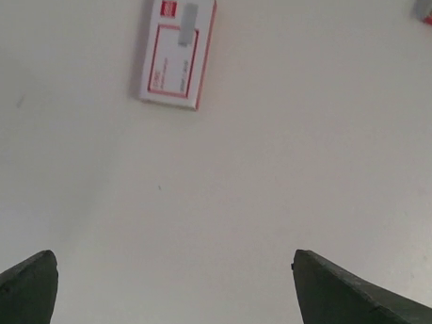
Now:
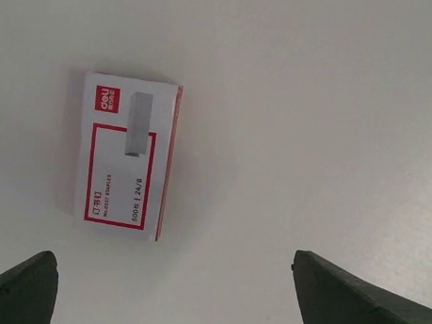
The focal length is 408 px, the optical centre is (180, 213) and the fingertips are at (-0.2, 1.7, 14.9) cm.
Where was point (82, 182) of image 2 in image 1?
[147, 64]
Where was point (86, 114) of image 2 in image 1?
[153, 19]
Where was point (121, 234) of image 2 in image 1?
[172, 103]
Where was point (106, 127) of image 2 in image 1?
[166, 27]
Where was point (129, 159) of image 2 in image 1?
[180, 48]
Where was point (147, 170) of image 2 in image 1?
[192, 55]
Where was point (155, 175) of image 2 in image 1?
[197, 59]
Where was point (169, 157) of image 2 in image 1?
[207, 49]
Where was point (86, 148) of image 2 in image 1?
[151, 41]
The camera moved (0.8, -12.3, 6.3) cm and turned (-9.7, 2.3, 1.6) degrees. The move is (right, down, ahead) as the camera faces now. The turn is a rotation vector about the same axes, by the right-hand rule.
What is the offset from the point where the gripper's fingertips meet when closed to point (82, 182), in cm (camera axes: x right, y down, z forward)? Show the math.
Same point in image 1: (147, 64)
Lens distortion: small
Corrected for the turn = (147, 64) rotated by (9.7, -2.3, -1.6) degrees = (121, -20)
Parallax in y = -20 − 182 = -202 px
Pixels from centre = -20 − 213 = -233 px
Depth = (focal length × move down − pixels from centre × move ahead) ÷ parallax = (408 × (-12.3) − (-233) × 6.3) ÷ (-202) = (-5018.4 − (-1467.9)) ÷ (-202) = -3550.5 ÷ (-202) = 17.6 cm
Right of the camera = (x − centre x) × depth ÷ focal length = (82 − 180) × 17.6 ÷ 408 = -4.2 cm
Down from the camera = (y − centre y) × depth ÷ focal length = (182 − 213) × 17.6 ÷ 408 = -1.3 cm
Offset = (right, down, depth) − fingertips = (-4.2, -1.3, 17.6) − (-0.2, 1.7, 14.9) = (-4.0, -3.0, 2.7) cm
Between the fingers? no
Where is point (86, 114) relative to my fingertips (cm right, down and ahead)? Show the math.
Same point in image 1: (153, 19)
Lens distortion: small
Corrected for the turn = (153, 19) rotated by (9.7, -2.3, -1.6) degrees = (126, -74)
Parallax in y = -74 − 114 = -188 px
Pixels from centre = -74 − 213 = -287 px
Depth = (focal length × move down − pixels from centre × move ahead) ÷ parallax = (408 × (-12.3) − (-287) × 6.3) ÷ (-188) = (-5018.4 − (-1808.1)) ÷ (-188) = -3210.3 ÷ (-188) = 17.1 cm
Right of the camera = (x − centre x) × depth ÷ focal length = (86 − 180) × 17.1 ÷ 408 = -3.9 cm
Down from the camera = (y − centre y) × depth ÷ focal length = (114 − 213) × 17.1 ÷ 408 = -4.1 cm
Offset = (right, down, depth) − fingertips = (-3.9, -4.1, 17.1) − (-0.2, 1.7, 14.9) = (-3.7, -5.8, 2.2) cm
Between the fingers? no
